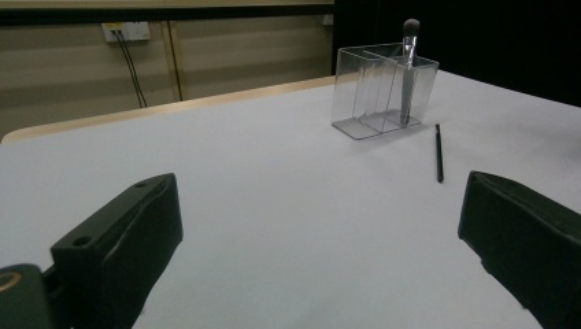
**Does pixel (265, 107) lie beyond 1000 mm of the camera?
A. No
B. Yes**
A

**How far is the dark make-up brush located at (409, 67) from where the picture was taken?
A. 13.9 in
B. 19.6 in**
A

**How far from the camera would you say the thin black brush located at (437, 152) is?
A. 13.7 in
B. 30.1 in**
A

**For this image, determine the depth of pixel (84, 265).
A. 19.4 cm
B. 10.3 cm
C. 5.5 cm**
C

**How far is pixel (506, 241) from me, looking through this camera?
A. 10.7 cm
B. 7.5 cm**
B

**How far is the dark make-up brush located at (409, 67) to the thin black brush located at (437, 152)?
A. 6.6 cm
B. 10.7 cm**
B

